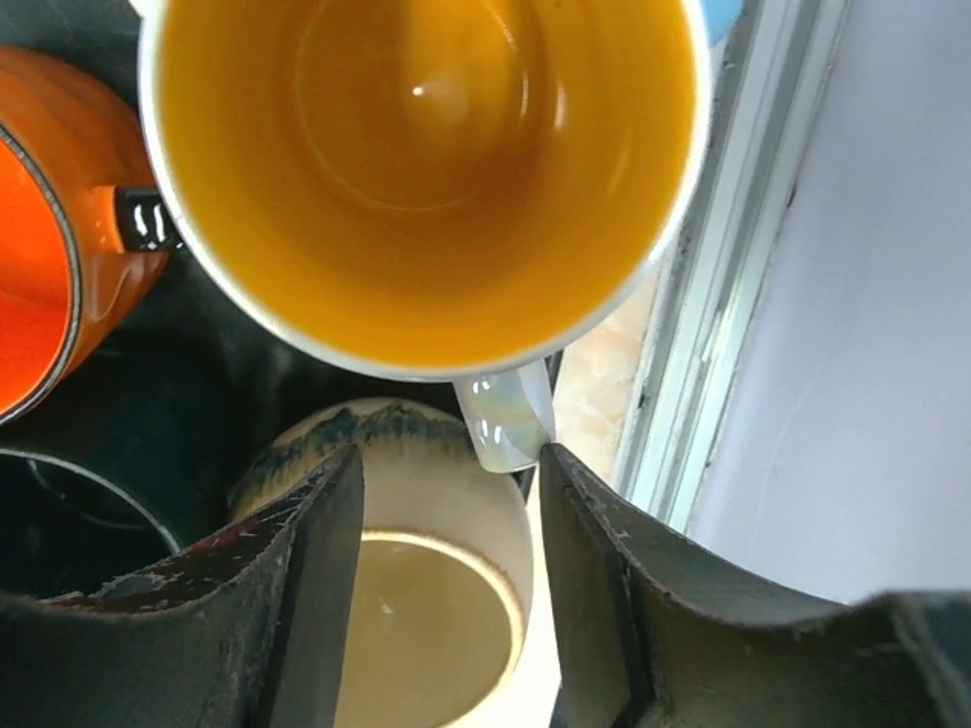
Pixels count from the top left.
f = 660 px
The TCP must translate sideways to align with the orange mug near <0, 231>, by 14.8 centimeters to the left.
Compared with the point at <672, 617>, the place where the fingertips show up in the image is higher.
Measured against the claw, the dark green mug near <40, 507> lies left.
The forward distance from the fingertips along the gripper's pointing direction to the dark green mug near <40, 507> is 3.3 centimeters.
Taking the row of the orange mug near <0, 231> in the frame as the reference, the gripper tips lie below it.
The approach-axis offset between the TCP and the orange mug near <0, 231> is 9.0 centimeters.
